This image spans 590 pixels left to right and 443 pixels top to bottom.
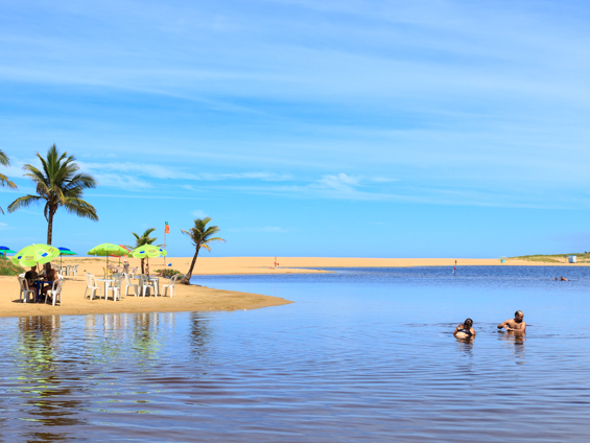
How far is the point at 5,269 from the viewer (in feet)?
133

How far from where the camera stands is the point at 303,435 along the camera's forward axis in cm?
723

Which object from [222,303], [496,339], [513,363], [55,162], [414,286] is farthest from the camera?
[414,286]

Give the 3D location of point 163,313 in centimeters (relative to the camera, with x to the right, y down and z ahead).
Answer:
(-586, 412, 2644)

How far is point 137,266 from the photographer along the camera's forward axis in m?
73.6

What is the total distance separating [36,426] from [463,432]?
5.34m

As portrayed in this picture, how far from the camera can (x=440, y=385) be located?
10.7m

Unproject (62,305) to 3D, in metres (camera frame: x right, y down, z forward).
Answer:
(-10.46, 3.78, 26.64)

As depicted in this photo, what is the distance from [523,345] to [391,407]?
9.73 meters

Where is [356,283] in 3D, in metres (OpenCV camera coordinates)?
(6.27, 6.33, 60.42)

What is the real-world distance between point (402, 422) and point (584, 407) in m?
3.12

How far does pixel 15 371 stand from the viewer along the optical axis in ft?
37.2

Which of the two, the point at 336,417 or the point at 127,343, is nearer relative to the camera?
the point at 336,417

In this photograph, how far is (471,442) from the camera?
701cm

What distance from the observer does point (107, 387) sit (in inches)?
397

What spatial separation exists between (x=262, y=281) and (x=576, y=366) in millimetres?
56044

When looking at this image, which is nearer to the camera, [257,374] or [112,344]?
[257,374]

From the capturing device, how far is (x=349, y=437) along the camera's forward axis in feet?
23.6

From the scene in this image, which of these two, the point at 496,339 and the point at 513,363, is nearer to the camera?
the point at 513,363

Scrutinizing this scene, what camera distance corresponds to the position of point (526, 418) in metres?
8.26

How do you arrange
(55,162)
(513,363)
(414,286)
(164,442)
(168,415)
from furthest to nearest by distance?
(414,286) → (55,162) → (513,363) → (168,415) → (164,442)

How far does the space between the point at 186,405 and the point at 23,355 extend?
254 inches

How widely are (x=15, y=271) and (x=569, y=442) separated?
41503mm
